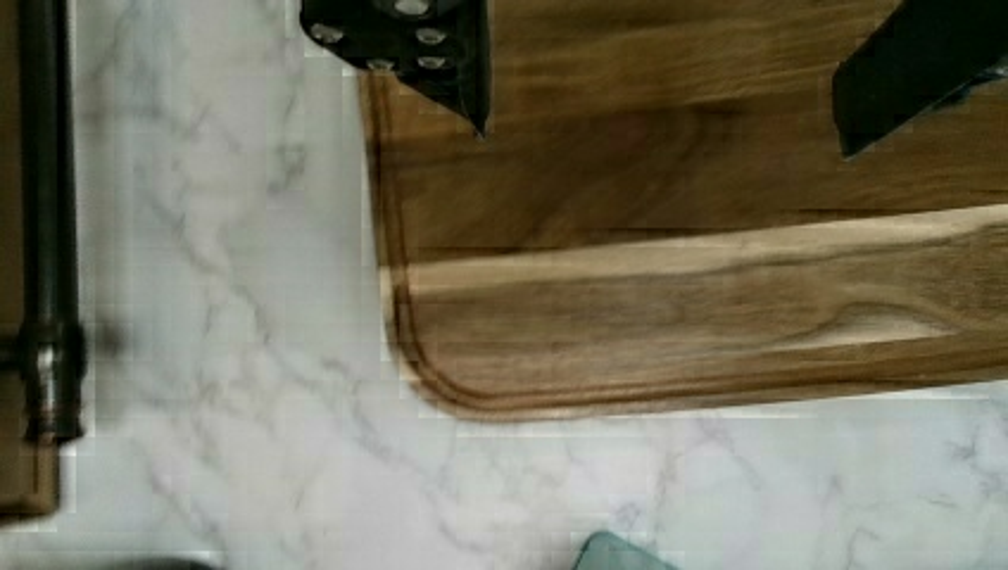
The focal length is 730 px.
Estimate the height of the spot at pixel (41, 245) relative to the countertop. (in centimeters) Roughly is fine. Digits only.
8
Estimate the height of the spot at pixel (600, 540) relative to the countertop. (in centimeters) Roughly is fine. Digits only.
0
